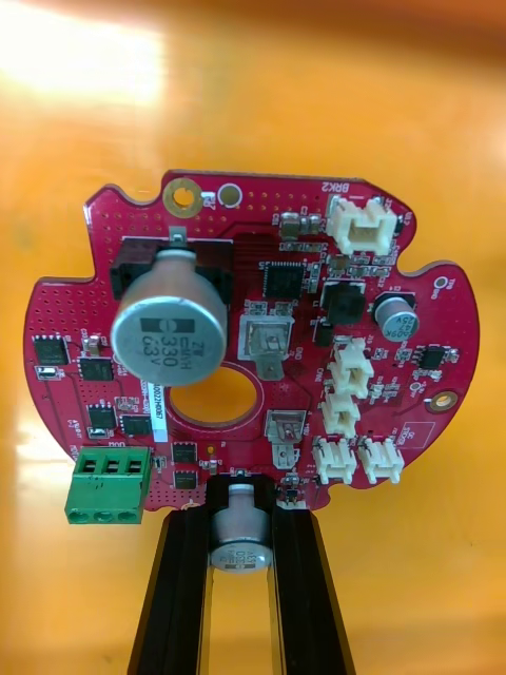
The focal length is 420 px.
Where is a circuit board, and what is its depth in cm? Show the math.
Location: (316, 324)
Endpoints: (24, 340), (478, 340)
Apparent span = 478 − 24 = 454 px
Real span ≈ 12.6 cm
Depth = focal length × real span ÷ apparent span = 420 × 12.6 ÷ 454 = 11.7 cm
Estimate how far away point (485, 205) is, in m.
0.120
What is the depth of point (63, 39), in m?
0.092
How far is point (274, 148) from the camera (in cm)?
10.6
